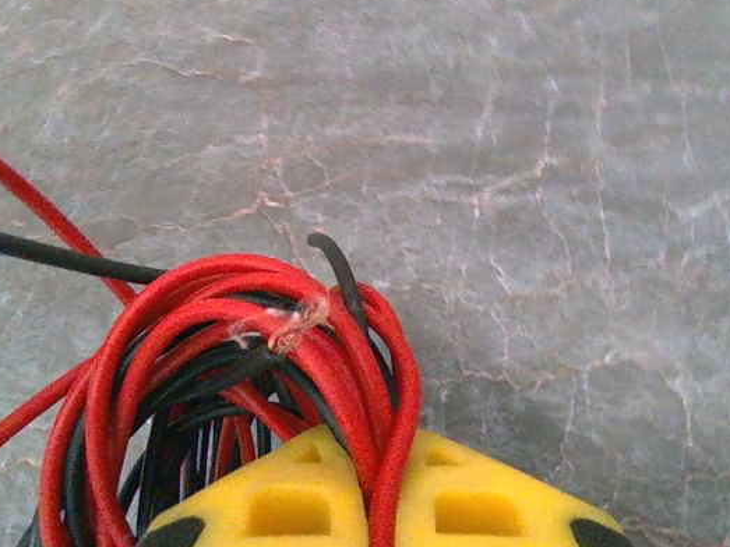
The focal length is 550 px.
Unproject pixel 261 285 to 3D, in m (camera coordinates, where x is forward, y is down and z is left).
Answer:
(0.090, 0.002, 0.017)

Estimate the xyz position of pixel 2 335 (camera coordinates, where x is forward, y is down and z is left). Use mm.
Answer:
(262, 29, 170)

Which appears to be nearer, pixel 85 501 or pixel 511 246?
pixel 85 501

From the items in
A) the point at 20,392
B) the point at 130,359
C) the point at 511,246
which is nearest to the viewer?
the point at 130,359

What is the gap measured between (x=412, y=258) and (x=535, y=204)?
0.040 meters

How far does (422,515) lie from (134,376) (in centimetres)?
5.4

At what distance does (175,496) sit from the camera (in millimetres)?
116

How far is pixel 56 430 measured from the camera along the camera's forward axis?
0.095m

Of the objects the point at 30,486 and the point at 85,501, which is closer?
the point at 85,501

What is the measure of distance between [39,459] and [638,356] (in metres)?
0.220

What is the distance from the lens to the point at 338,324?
8.3 centimetres

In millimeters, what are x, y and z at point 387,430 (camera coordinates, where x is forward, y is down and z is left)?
(79, 22, -3)

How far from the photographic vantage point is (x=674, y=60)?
0.488 ft

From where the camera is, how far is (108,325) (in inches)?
8.96

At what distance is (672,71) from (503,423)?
109 mm

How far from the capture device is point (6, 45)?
384mm

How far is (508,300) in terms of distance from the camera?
0.150 metres

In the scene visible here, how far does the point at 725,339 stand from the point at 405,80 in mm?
131

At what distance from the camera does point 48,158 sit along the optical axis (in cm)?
29.9

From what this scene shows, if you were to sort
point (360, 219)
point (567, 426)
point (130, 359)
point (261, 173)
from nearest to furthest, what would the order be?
point (130, 359) → point (567, 426) → point (360, 219) → point (261, 173)

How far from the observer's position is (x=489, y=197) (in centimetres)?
16.3

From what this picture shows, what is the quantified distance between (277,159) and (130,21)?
17.0 centimetres
